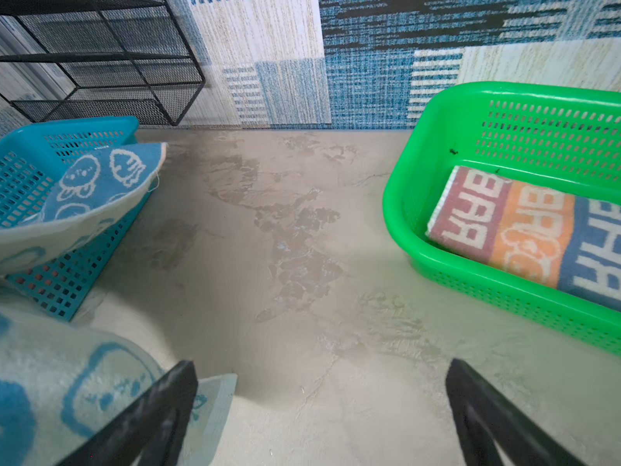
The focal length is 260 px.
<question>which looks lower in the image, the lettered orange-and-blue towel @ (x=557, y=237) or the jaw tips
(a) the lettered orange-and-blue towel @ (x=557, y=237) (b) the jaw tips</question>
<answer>b</answer>
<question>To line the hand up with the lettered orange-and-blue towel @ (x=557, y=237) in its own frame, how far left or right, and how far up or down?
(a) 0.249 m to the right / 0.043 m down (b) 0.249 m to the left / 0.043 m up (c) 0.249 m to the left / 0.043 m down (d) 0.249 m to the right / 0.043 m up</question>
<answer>a</answer>
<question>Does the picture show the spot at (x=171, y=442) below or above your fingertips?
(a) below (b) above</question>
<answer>a</answer>
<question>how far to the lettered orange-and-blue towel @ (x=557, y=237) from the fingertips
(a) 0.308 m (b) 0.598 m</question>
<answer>a</answer>
